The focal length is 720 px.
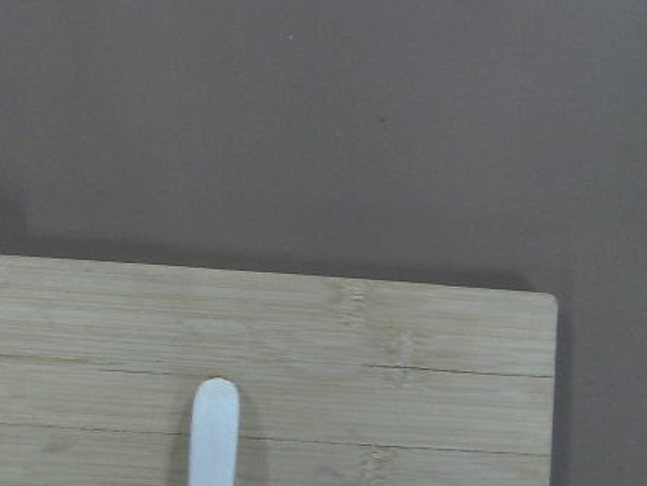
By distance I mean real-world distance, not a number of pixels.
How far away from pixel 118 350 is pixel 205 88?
114mm

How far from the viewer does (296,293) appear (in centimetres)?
28.5

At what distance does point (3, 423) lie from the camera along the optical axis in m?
0.27

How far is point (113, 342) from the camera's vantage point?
27.7cm

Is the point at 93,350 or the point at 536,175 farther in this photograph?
the point at 536,175

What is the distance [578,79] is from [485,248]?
8.7 centimetres

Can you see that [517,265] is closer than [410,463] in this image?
No

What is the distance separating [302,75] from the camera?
12.09 inches

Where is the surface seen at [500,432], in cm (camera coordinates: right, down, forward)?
(7.0, 7.5, 28.8)

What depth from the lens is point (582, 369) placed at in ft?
1.02

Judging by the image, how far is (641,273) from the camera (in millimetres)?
316

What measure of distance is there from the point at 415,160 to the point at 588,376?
11.8cm

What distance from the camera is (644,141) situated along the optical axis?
32.0 cm

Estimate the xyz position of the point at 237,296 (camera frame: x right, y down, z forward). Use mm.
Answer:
(-34, 21, 283)

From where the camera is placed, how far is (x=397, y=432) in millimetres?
284

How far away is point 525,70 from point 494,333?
4.60 inches

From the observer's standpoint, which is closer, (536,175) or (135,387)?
(135,387)

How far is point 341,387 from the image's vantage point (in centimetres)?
28.4

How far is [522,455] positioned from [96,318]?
17.5cm

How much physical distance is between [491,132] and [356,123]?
5.9cm

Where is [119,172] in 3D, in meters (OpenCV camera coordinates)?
(-0.085, -0.029, 0.297)
